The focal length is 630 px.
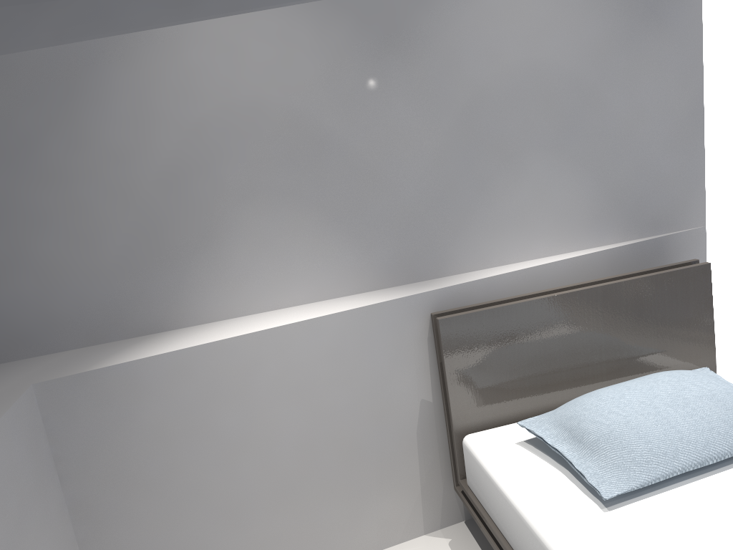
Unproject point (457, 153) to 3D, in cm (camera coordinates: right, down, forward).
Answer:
(32, -42, 221)

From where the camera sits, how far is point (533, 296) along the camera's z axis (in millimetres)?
2208

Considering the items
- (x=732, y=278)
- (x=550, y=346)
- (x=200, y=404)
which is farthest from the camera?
(x=732, y=278)

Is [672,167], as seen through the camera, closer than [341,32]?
No

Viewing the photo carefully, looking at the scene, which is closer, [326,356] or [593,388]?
[326,356]

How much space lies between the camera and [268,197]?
2104mm

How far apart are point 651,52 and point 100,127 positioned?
6.27 ft

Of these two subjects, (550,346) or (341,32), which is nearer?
(341,32)

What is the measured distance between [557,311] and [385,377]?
0.63 meters

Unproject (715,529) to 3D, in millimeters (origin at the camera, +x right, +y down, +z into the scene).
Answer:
(834, 608, 1516)

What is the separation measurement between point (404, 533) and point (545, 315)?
3.06 ft

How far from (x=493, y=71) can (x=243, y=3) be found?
0.86m

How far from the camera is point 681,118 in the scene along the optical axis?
2368 millimetres

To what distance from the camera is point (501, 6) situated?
214 cm

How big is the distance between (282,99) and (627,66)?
124 cm

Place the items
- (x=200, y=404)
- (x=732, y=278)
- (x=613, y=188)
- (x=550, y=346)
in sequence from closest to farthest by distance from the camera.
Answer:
1. (x=200, y=404)
2. (x=550, y=346)
3. (x=613, y=188)
4. (x=732, y=278)

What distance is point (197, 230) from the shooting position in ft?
6.81

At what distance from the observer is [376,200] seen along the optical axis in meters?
2.18

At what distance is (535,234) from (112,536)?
173 centimetres

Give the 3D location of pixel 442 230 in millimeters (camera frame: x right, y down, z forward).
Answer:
(268, -156, 2256)

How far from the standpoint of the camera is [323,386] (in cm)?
208

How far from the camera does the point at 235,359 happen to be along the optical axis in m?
1.97

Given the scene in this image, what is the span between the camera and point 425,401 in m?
2.22
